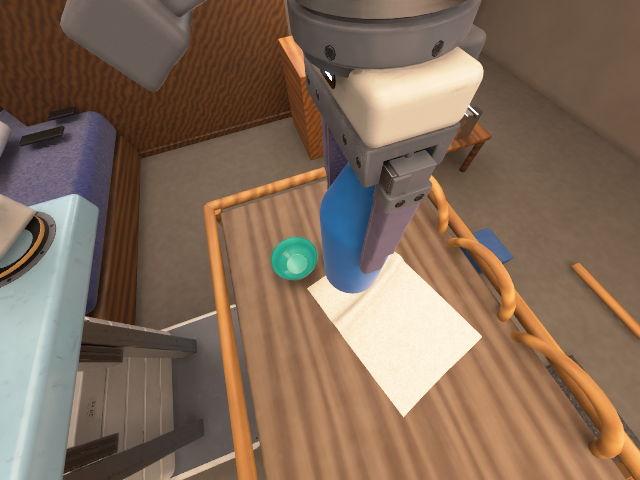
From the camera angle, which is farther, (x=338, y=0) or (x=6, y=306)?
(x=6, y=306)

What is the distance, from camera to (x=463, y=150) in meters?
1.768

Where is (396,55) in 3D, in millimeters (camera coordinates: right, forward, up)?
(22, 69, 54)

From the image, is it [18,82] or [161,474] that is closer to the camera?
[161,474]

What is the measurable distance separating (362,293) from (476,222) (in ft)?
4.129

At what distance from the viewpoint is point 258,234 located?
717 millimetres

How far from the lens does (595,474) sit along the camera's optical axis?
431mm

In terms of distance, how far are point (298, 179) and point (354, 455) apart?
0.728 metres

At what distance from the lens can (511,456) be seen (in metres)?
0.449

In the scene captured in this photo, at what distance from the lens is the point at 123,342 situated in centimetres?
66.9

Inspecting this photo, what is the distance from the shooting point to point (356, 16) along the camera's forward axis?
0.063 meters

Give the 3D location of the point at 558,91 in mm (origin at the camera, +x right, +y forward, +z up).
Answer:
(1946, 1906, 1212)

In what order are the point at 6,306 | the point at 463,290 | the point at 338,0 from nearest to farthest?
the point at 338,0 < the point at 6,306 < the point at 463,290

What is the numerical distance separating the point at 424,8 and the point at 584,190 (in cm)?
227.4

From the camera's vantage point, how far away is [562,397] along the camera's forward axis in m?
0.486

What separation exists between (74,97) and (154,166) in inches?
22.06

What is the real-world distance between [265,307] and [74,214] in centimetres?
40.9

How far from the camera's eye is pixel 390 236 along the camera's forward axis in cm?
13.7

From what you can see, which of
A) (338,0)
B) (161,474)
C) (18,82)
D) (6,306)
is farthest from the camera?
(18,82)

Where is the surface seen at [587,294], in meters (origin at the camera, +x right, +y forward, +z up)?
(1.414, 1.235, -0.288)

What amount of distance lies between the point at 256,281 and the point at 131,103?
1.845 meters

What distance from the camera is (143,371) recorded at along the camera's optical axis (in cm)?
84.2

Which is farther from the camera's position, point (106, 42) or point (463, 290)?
point (463, 290)
